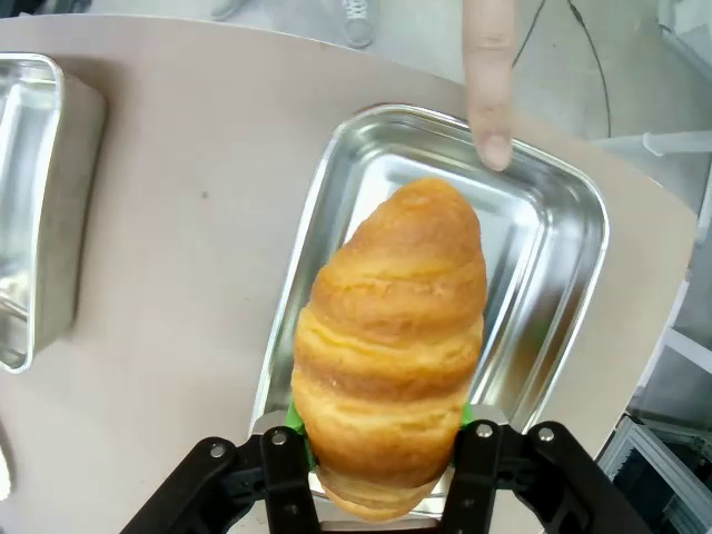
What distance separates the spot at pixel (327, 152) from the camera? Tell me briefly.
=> The distance from the camera to the spot at pixel (327, 152) is 14.4 cm.
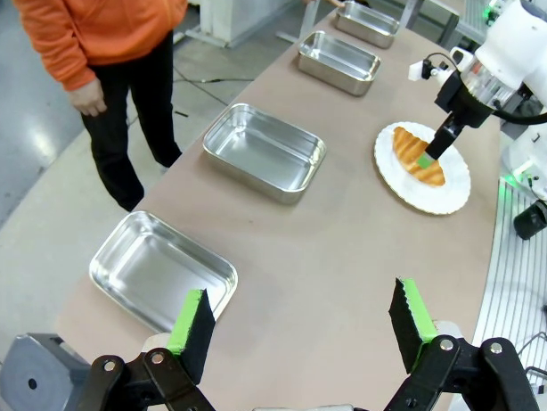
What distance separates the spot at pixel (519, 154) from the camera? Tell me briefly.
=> The distance from the camera to the spot at pixel (519, 154) is 77.6 cm.
